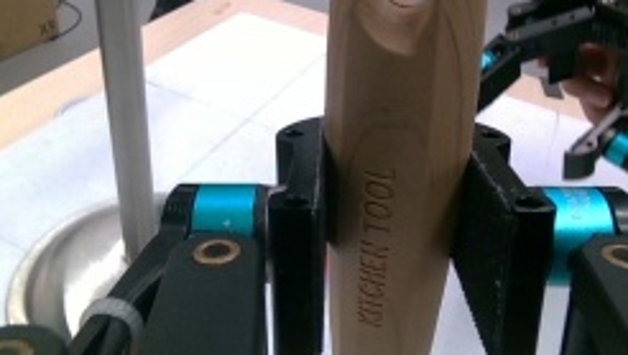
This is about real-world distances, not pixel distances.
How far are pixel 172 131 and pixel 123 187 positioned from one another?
0.179m

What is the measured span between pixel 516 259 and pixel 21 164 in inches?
16.43

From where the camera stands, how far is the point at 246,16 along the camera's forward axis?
2.166 ft

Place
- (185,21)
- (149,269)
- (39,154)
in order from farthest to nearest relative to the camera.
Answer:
(185,21) → (39,154) → (149,269)

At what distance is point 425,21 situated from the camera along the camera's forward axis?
7.9 cm

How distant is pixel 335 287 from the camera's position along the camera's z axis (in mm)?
110

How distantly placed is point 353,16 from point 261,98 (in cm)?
44.6

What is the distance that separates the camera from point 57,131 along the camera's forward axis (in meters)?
0.450

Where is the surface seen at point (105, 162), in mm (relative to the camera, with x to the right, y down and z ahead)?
(-158, -12, 427)

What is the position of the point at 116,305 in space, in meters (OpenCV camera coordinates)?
(-0.024, 0.016, 0.071)

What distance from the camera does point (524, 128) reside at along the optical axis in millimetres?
534

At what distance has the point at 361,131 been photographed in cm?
8.8

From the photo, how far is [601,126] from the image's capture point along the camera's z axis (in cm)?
26.8

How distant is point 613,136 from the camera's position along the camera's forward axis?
0.264 meters

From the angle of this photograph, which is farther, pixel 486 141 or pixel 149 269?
pixel 486 141

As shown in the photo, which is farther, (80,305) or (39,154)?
(39,154)

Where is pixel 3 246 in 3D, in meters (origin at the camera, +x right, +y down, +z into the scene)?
(-0.193, 0.042, 0.356)

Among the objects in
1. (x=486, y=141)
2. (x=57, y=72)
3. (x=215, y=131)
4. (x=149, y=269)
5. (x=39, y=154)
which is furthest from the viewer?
(x=57, y=72)

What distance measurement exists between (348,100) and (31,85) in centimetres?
49.7

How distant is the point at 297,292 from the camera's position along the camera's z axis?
0.277 ft

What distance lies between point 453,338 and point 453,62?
0.288 meters

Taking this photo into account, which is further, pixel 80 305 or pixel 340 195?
pixel 80 305

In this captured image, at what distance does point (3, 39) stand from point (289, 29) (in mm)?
1380
